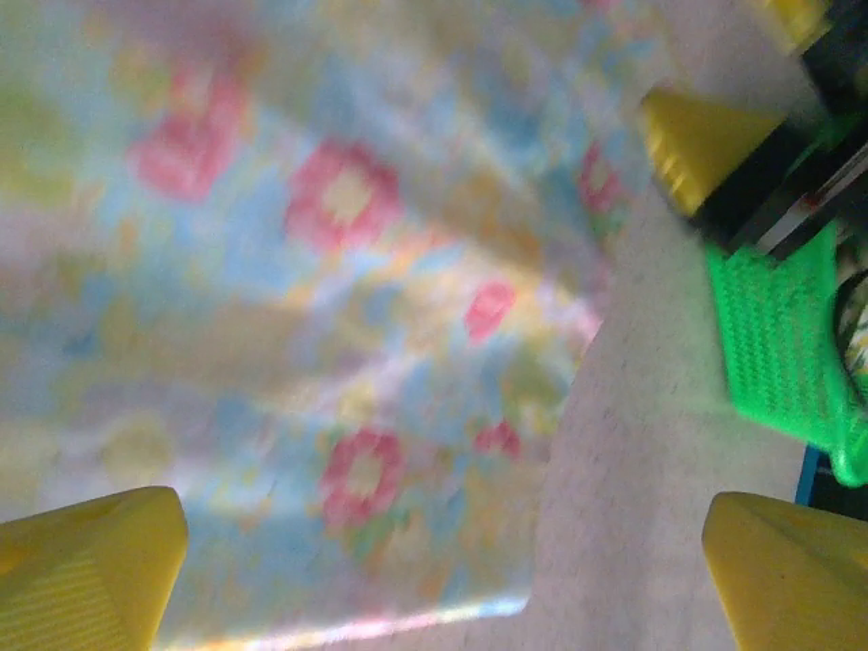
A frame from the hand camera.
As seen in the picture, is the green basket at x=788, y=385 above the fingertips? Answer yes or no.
Yes
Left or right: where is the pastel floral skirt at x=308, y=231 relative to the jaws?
Left
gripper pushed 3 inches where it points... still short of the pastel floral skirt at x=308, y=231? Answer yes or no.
Yes
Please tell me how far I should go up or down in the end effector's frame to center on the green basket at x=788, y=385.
Down 0.147 meters
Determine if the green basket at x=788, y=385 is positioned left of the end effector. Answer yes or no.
No
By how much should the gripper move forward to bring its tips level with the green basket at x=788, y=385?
Around 0.267 meters
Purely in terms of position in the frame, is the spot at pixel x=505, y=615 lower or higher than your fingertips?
Lower
